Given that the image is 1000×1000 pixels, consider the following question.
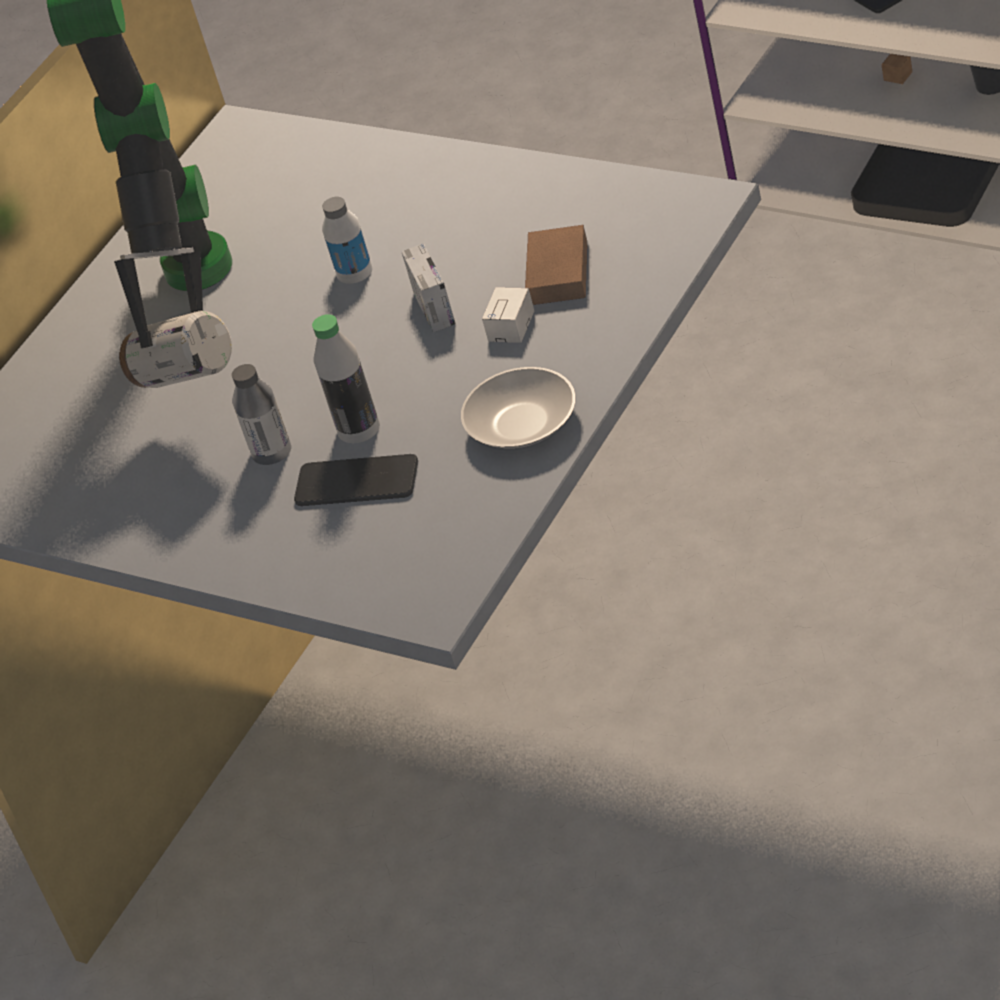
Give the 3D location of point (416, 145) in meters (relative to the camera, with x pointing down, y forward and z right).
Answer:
(-0.481, 4.023, -0.113)

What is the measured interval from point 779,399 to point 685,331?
0.839 feet

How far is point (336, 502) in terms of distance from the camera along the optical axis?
3529 mm

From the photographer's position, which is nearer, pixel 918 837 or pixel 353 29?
pixel 918 837

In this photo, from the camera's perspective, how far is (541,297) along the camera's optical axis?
3.714 m

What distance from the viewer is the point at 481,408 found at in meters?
3.581

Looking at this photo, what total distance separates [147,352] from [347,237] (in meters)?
0.344

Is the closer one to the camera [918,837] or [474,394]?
[474,394]

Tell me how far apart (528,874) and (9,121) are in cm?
130.4

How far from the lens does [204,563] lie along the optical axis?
350.4cm

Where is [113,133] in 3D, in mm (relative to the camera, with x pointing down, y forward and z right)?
(-442, 3578, -466)

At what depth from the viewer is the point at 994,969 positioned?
13.010ft

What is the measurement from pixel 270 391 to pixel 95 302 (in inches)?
18.13

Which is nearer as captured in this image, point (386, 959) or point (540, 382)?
point (540, 382)

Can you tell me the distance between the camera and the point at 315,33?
5.945 meters

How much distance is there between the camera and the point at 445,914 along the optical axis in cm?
423.1

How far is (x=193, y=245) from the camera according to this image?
3.862m
